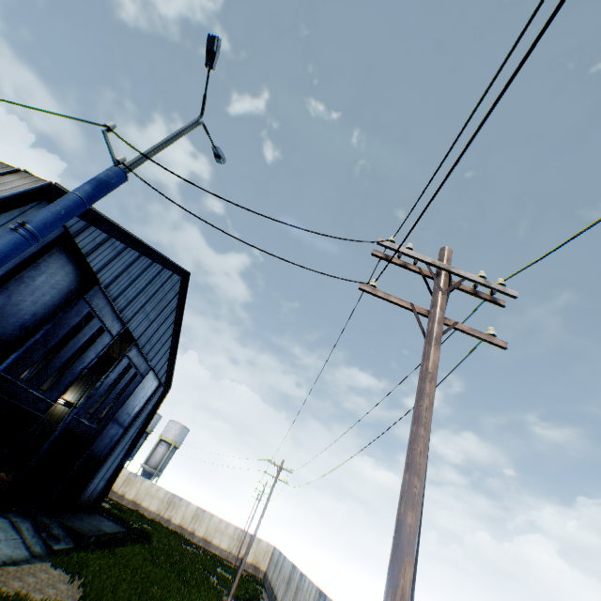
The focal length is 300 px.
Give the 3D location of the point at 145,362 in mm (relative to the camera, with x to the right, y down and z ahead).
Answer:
(-12130, 4801, 23453)

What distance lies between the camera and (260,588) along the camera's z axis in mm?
32062

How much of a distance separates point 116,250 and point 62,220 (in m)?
14.7

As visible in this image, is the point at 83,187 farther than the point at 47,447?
No

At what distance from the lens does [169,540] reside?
31812 mm

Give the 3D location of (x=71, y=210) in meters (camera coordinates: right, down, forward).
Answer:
(-2.68, -1.05, 3.53)

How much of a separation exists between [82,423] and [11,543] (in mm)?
6246

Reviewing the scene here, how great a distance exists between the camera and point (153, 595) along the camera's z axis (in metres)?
15.7

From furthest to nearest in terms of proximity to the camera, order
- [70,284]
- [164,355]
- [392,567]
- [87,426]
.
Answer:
[164,355] > [87,426] > [70,284] > [392,567]

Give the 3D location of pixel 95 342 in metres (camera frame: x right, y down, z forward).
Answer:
(-11.76, 2.39, 17.22)

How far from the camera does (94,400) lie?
19.3 metres

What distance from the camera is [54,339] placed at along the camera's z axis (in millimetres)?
14508

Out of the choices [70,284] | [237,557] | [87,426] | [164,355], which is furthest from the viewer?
[237,557]

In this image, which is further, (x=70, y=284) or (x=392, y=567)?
(x=70, y=284)

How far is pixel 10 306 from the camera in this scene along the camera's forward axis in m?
12.5

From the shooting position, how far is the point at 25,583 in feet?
39.4

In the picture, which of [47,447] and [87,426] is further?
[87,426]

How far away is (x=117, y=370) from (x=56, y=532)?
939cm

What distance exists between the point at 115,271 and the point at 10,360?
20.0 feet

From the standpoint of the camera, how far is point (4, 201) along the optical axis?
34.0 feet

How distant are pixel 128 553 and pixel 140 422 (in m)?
9.60

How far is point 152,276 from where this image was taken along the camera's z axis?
66.2 feet

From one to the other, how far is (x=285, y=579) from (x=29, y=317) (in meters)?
28.9
